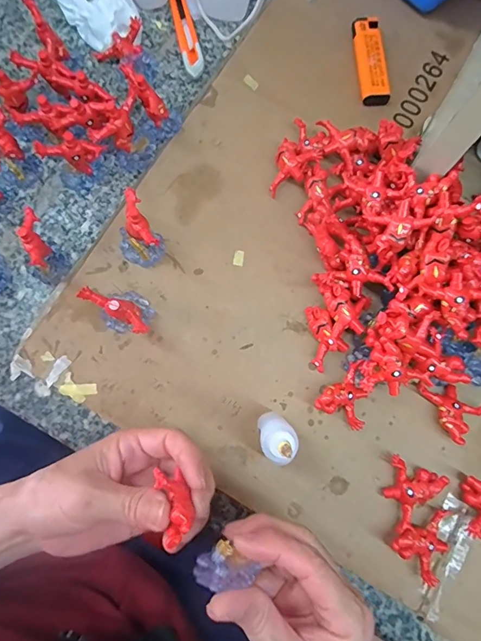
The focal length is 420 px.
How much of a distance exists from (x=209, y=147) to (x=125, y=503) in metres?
0.281

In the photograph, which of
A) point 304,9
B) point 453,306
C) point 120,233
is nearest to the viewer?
point 453,306

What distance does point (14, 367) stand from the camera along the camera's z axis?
1.041 ft

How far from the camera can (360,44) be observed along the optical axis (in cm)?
37.4

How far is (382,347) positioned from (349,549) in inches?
5.73

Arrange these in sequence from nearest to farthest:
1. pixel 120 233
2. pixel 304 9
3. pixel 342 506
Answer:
pixel 342 506
pixel 120 233
pixel 304 9

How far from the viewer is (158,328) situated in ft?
1.062

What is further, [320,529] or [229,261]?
[229,261]

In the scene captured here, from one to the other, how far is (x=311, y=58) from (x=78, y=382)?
341 mm

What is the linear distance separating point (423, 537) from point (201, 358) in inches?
7.82

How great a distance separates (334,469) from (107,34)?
409mm

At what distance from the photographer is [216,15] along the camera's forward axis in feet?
1.279

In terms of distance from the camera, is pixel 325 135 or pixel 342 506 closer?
pixel 342 506

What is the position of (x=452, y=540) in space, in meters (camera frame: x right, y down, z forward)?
(0.150, 0.156, 0.299)

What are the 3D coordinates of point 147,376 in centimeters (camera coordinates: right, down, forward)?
(-7.0, 4.2, 31.8)

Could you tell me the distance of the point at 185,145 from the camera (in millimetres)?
355

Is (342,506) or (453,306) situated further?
(342,506)

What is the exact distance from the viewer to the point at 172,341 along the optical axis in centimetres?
32.3

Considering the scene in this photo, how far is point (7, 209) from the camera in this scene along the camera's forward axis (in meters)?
0.345

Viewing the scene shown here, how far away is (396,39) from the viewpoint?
15.22 inches

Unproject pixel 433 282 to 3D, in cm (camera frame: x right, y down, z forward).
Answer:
(12.9, -2.6, 28.3)

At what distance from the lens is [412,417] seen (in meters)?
0.315

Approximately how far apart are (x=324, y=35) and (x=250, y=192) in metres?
0.166
